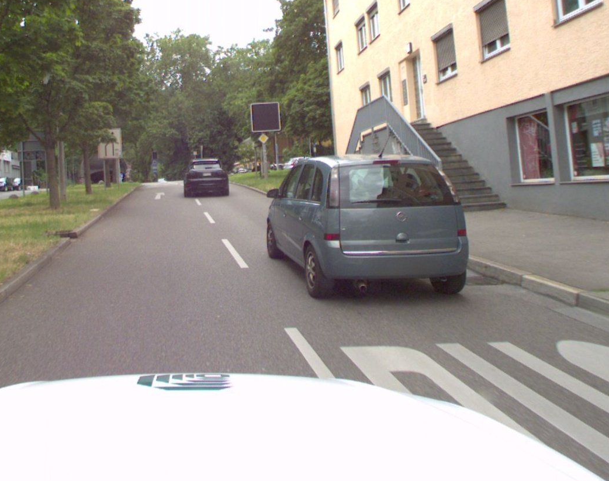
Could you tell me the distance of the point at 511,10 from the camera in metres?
13.1

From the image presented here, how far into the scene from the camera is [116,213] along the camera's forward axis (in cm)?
1698

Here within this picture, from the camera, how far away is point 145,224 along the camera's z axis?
13.6 meters

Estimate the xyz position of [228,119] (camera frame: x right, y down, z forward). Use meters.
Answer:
(-9.43, -14.36, 67.44)

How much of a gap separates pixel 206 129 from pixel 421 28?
175 feet

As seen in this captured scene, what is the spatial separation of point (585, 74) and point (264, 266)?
6972 mm

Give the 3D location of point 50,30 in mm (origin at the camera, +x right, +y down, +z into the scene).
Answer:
(-4451, -3617, 8937)

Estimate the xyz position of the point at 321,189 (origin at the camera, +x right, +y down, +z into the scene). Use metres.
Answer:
(0.13, -0.57, 6.48)

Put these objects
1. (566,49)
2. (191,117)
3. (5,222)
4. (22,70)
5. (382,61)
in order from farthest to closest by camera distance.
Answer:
(191,117)
(382,61)
(5,222)
(566,49)
(22,70)

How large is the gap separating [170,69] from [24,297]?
72653mm

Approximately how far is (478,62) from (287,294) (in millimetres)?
10401

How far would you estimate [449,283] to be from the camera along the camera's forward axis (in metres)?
5.98

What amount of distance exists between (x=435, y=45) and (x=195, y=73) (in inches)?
2259

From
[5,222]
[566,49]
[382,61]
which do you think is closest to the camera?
[566,49]

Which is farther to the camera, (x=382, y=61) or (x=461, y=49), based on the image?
(x=382, y=61)

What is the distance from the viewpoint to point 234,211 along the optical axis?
17108 mm

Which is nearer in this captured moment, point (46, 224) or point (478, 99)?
point (46, 224)

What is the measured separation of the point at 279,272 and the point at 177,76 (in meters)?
69.3

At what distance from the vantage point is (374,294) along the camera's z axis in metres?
5.96

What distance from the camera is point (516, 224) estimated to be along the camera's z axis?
11460 millimetres

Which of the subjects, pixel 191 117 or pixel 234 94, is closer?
pixel 234 94

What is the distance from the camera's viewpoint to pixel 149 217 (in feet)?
50.2

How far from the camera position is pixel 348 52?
25728 millimetres
